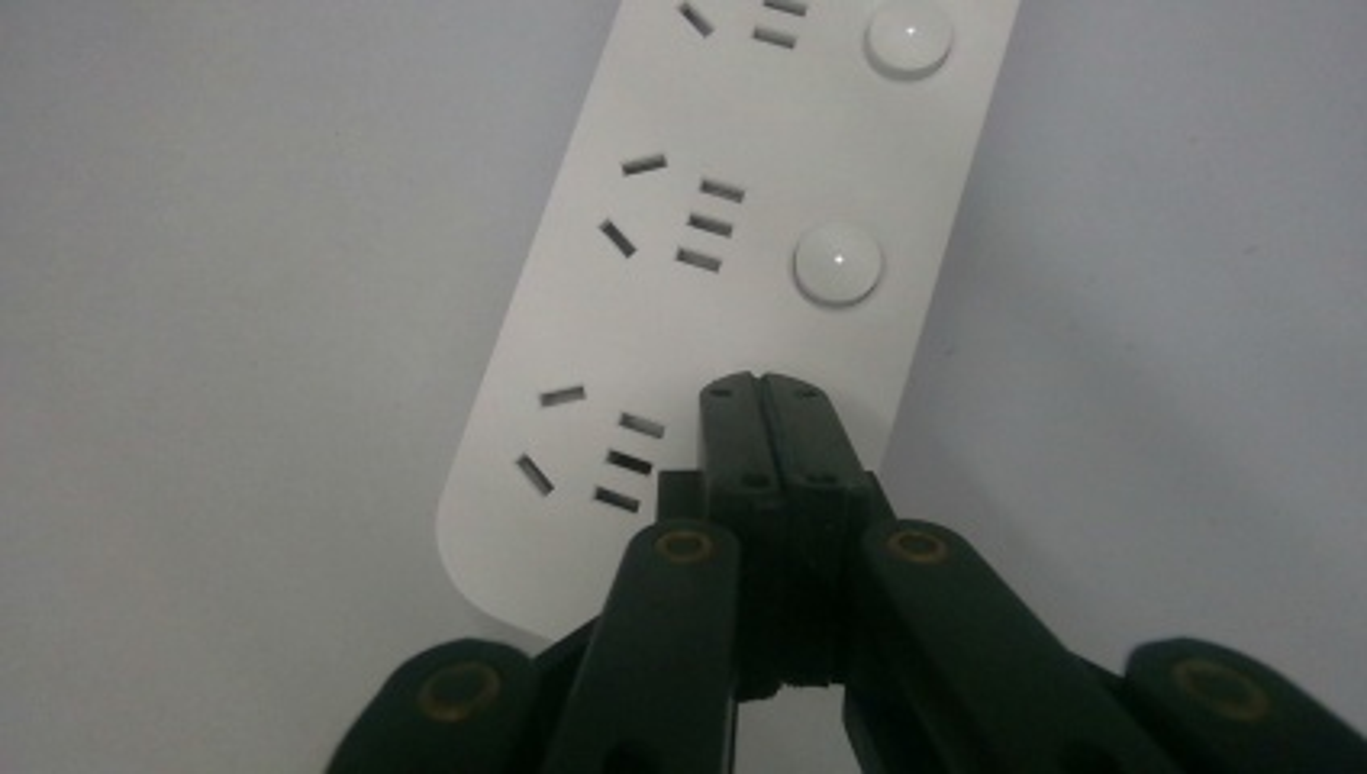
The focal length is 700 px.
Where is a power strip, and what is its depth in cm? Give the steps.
Pixel: (746, 220)
Edge pixels: (539, 233), (906, 364)
Apparent size = √((906 − 539)² + (364 − 233)²) = 390 px
True size ≈ 6.5 cm
Distance = focal length × true size ÷ apparent size = 700 × 6.5 ÷ 390 = 11.7 cm
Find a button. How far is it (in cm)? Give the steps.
Pixel: (836, 256)
Edge pixels: (794, 264), (881, 264)
Apparent size = 881 − 794 = 87 px
True size ≈ 1.4 cm
Distance = focal length × true size ÷ apparent size = 700 × 1.4 ÷ 87 = 11.3 cm
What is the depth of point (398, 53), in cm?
16.0
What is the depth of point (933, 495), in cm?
14.1
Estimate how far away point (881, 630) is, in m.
0.064
